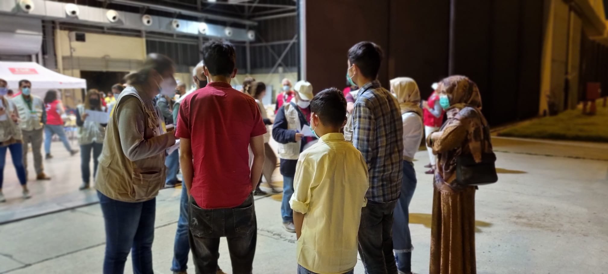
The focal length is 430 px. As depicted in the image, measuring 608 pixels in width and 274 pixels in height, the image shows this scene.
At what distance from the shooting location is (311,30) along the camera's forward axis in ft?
26.0

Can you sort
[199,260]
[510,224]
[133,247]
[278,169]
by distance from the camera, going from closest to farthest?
[199,260] → [133,247] → [510,224] → [278,169]

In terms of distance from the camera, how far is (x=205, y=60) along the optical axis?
2299 mm

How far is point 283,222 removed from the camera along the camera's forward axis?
4738 millimetres

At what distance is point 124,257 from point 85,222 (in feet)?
9.74

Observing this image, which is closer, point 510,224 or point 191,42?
point 510,224

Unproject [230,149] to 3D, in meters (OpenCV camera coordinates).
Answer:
(-0.39, 0.07, 2.26)

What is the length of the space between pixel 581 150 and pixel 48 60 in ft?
35.3

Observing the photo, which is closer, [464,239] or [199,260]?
[199,260]

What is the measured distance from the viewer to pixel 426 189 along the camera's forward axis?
6.27m

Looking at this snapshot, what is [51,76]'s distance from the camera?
703cm

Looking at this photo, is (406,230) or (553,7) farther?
(553,7)

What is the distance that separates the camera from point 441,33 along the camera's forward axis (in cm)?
1067

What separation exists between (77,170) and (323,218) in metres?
8.27

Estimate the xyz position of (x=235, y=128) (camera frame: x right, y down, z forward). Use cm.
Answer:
(-36, -4, 226)

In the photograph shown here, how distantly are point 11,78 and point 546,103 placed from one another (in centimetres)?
1865

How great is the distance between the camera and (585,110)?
1961 centimetres

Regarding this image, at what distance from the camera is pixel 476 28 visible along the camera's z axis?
11906mm

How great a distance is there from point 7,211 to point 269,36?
76.0 ft

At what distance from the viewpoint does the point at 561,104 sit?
19.8m

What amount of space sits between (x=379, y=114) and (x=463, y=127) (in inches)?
24.2

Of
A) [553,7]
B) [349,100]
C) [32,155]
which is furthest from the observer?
[553,7]

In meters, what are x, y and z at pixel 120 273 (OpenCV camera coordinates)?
(-1.17, 0.87, 2.72)
